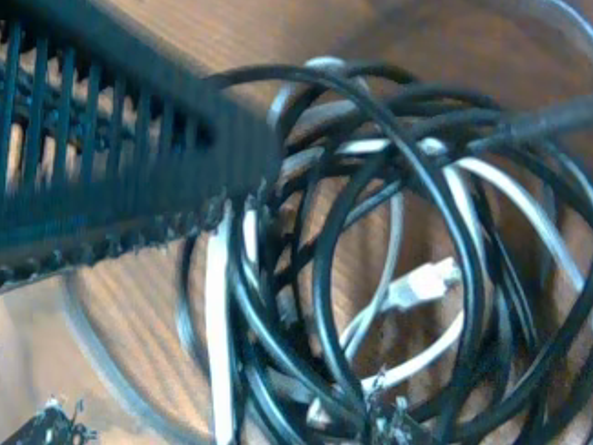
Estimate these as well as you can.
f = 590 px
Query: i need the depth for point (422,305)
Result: ~8.1 inches.
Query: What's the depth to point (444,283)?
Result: ~7.8 inches.
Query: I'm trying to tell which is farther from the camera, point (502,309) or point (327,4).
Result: Point (327,4).
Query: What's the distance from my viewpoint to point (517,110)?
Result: ~8.3 inches.
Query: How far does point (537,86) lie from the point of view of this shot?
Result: ~8.3 inches.
